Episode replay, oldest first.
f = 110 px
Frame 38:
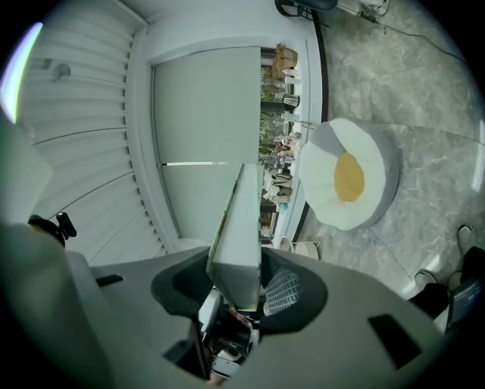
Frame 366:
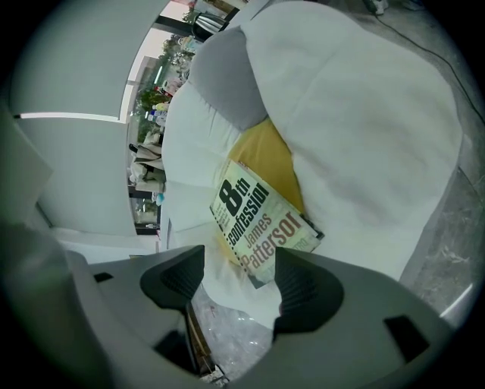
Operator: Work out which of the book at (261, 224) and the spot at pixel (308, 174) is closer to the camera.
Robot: The spot at pixel (308, 174).
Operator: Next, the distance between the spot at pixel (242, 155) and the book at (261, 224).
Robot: Approximately 0.18 m.
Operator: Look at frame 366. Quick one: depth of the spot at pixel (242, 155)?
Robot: Approximately 0.28 m.
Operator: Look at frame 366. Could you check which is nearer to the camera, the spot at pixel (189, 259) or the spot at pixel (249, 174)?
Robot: The spot at pixel (189, 259).
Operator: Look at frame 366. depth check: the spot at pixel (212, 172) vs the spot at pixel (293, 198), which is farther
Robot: The spot at pixel (212, 172).
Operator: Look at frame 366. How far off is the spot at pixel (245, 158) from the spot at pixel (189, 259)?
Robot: Approximately 0.25 m.
